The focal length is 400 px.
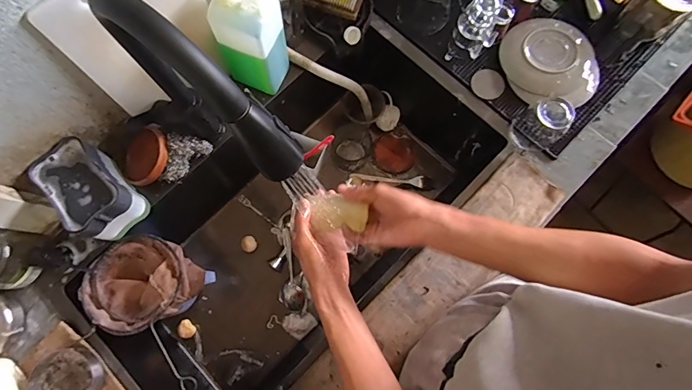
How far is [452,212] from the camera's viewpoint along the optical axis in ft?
1.773

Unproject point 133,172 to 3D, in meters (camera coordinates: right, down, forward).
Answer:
(-0.370, -0.040, 0.674)

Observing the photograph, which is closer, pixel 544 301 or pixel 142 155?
pixel 544 301

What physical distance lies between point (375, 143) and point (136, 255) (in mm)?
536

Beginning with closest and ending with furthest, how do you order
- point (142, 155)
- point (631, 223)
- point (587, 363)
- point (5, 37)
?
point (587, 363), point (5, 37), point (142, 155), point (631, 223)

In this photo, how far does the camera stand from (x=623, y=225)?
1.747 meters

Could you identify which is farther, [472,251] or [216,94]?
[472,251]

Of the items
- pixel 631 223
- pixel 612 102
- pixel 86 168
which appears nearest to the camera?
pixel 86 168

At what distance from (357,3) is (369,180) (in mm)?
366

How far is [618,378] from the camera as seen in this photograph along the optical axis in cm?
29.7

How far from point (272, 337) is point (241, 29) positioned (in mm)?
595

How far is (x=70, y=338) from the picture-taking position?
1.976ft

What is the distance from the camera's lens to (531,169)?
70.2cm

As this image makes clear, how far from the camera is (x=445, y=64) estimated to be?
0.741 m

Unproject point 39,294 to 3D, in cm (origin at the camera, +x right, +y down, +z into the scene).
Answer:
(-50.2, 16.3, 63.0)

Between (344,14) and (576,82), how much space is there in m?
0.434

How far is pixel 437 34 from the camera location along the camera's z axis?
29.93 inches

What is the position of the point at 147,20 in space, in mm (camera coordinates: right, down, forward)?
(-155, -136, 299)

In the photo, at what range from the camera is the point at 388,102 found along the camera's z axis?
0.891 m

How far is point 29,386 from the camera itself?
576 mm

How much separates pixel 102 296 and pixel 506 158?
2.307 feet

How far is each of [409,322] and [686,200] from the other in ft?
3.893

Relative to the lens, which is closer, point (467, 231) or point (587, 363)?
point (587, 363)
